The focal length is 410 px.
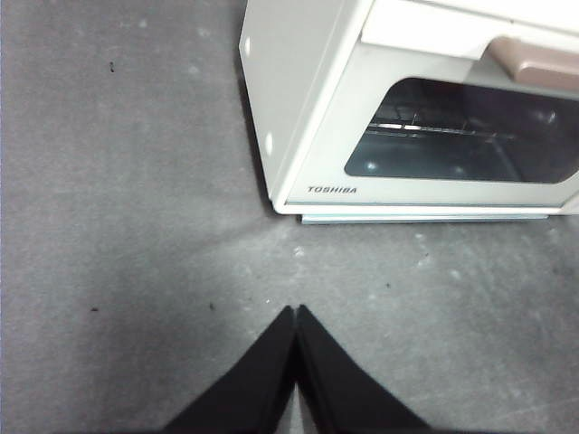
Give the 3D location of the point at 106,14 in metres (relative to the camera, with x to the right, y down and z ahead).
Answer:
(-0.205, -0.220, 0.445)

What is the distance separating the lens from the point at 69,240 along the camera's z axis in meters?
0.29

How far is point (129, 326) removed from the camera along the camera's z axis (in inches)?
10.43

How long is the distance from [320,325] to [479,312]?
0.987 feet

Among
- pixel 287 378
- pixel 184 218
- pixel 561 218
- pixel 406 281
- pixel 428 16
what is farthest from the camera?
pixel 561 218

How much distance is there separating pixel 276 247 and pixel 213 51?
25.7 centimetres

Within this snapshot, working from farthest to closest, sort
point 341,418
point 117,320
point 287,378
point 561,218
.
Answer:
point 561,218, point 117,320, point 287,378, point 341,418

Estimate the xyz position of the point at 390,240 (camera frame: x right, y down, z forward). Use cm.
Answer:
(8.6, 2.1, 37.5)

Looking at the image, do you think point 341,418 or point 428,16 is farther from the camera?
point 428,16

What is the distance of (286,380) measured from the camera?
98 millimetres

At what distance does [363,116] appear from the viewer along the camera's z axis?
25.1 cm

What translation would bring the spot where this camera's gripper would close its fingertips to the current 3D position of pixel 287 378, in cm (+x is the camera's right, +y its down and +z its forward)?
(-0.3, 0.9, -2.4)

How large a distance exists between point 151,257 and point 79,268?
0.05 m

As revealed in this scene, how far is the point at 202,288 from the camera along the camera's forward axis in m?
0.29

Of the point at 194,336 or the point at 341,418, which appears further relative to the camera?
the point at 194,336

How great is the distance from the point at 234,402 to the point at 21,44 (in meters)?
0.44

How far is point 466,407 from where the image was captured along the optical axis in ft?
0.99

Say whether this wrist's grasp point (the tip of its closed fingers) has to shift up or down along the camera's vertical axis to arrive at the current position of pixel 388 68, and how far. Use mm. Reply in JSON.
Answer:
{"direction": "up", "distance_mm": 111}

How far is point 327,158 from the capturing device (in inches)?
11.01

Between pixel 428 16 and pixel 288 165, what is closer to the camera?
pixel 428 16

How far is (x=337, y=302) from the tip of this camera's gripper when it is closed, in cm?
20.3

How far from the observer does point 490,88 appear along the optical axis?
25.5 cm

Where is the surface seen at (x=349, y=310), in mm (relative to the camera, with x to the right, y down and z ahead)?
(42, 72, 319)

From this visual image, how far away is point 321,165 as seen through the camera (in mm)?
284

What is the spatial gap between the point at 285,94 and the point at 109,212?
0.16 m

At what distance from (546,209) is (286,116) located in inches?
11.52

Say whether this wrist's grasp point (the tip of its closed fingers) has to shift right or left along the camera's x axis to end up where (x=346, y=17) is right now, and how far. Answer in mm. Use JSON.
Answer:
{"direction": "right", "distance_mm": 23}
